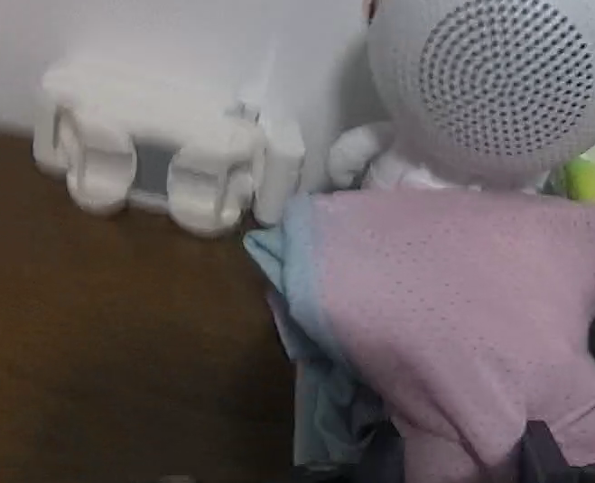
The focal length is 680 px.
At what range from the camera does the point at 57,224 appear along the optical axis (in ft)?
0.699

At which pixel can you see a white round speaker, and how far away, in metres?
[509, 53], 0.157 metres

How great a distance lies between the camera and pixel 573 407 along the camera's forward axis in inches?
5.61

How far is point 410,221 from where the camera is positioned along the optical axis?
158 millimetres

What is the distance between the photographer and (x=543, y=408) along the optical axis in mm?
139

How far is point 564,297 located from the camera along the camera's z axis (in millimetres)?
155

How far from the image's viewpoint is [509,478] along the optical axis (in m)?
0.128

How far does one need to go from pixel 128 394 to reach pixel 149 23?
0.134 meters

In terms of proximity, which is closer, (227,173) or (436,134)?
(436,134)

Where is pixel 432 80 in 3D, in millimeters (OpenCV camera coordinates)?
(34, -42, 170)

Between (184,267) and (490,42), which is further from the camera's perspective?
(184,267)

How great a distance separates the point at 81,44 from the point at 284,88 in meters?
0.081

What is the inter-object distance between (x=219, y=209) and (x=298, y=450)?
0.092 meters

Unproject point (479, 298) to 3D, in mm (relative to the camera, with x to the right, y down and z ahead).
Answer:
(41, 13, 147)

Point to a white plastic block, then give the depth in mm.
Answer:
[157, 153], 220 mm

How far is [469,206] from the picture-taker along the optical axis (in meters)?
0.168

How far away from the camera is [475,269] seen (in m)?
0.151

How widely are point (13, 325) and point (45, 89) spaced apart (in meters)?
0.091

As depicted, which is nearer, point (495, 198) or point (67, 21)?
point (495, 198)

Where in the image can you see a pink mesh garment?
(482, 315)
